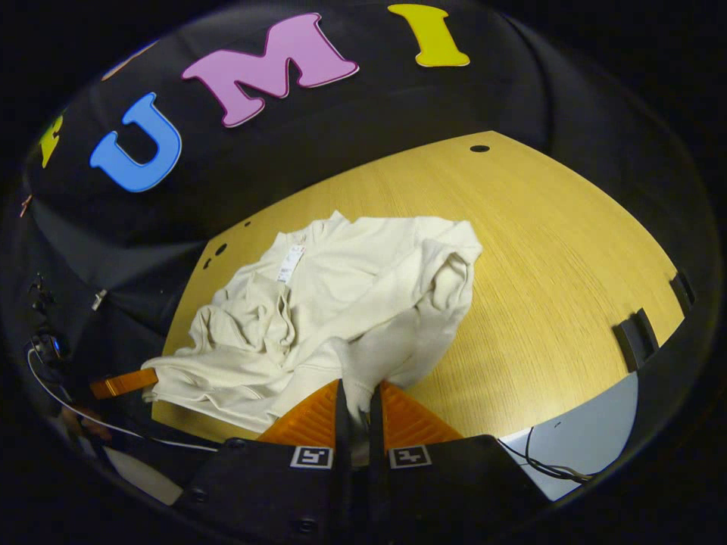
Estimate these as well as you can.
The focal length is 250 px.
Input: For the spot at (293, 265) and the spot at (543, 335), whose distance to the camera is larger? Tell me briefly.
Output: The spot at (293, 265) lies farther out.
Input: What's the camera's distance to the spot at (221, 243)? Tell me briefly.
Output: Approximately 73.2 cm.
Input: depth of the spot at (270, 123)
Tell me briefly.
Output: It's 46.2 cm away.
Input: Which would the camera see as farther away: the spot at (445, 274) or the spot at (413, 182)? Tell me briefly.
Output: The spot at (413, 182) is farther.
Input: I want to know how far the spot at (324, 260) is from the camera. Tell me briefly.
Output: 45.2 cm or so.
